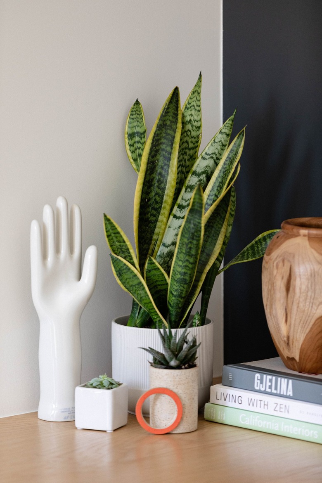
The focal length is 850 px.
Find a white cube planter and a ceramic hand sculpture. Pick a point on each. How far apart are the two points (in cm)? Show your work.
White cube planter: at (100, 408), depth ≈ 133.0 cm
Ceramic hand sculpture: at (59, 304), depth ≈ 137.4 cm
Difference across the image ≈ 17.2 cm
Depth difference = 137.4 - 133.0 = 4.4 cm
Distance = √(difference across the image² + depth difference²) = √(17.2² + 4.4²) = 17.8 cm
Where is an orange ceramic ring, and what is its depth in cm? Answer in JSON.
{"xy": [159, 392], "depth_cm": 131.0}
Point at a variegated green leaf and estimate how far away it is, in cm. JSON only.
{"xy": [157, 180], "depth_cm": 144.3}
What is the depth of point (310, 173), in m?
1.729
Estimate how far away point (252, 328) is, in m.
1.721
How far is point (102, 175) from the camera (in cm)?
151.5
